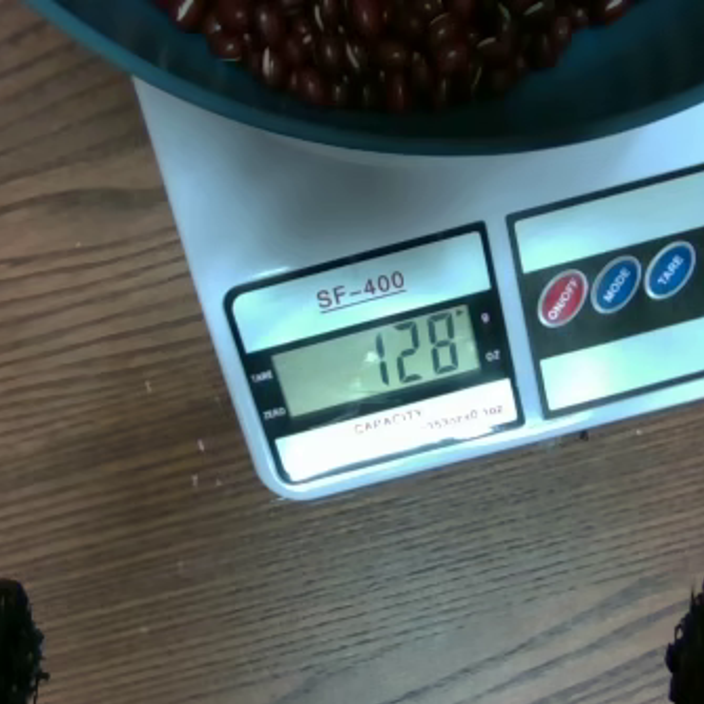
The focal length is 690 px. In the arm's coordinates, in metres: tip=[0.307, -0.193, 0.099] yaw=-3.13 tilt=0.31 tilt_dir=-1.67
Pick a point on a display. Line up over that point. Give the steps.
Display: at (419, 349)
Going straight down, the gripper lands at: (357, 453)
Offset right in the image ≈ 0.016 m
Offset up in the image ≈ 0.029 m
Image right, in the arm's axes = (cos(yaw), sin(yaw)) = (cos(-3.13), sin(-3.13)) = (-1.000, -0.012)
Image up, in the arm's axes = (-sin(yaw), cos(yaw)) = (0.012, -1.000)
Move = offset right · image right + offset up · image up = 0.016 · (-1.000, -0.012) + 0.029 · (0.012, -1.000) = (-0.016, -0.029) m
Target = tip + move = (0.307, -0.193) + (-0.016, -0.029) = (0.291, -0.222) m
Length of the move = √((-0.016)² + (-0.029)²) = 0.033 m
Lined up to begin with (within 0.02 m)? 0.033 ≥ 0.02, so no
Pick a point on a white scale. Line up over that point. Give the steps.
White scale: at (469, 305)
Going straight down, the gripper lands at: (357, 453)
Offset right in the image ≈ 0.029 m
Offset up in the image ≈ 0.041 m
Image right, in the arm's axes = (cos(yaw), sin(yaw)) = (cos(-3.13), sin(-3.13)) = (-1.000, -0.012)
Image up, in the arm's axes = (-sin(yaw), cos(yaw)) = (0.012, -1.000)
Move = offset right · image right + offset up · image up = 0.029 · (-1.000, -0.012) + 0.041 · (0.012, -1.000) = (-0.029, -0.041) m
Target = tip + move = (0.307, -0.193) + (-0.029, -0.041) = (0.278, -0.234) m
Length of the move = √((-0.029)² + (-0.041)²) = 0.050 m
Lined up to begin with (within 0.02 m)? 0.050 ≥ 0.02, so no
